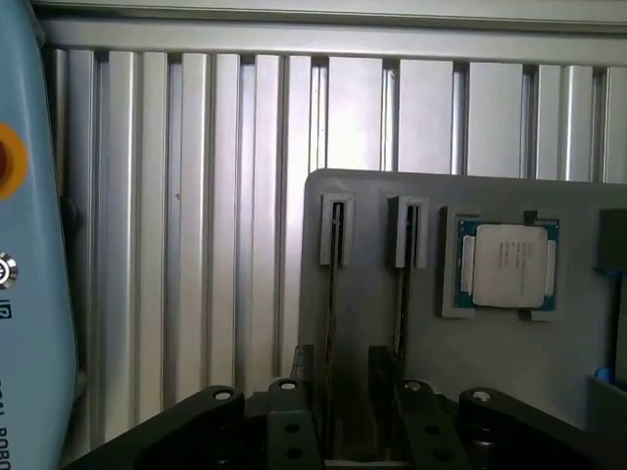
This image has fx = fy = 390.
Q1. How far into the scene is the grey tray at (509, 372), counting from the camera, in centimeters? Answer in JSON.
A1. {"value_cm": 21.0}

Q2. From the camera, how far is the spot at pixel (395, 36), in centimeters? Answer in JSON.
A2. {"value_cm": 21.4}

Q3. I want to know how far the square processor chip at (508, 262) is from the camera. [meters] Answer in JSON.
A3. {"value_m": 0.196}

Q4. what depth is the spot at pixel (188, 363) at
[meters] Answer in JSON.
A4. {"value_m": 0.213}

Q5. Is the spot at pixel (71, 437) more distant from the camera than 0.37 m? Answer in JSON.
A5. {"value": false}

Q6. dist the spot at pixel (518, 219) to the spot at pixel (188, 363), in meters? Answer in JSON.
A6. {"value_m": 0.198}

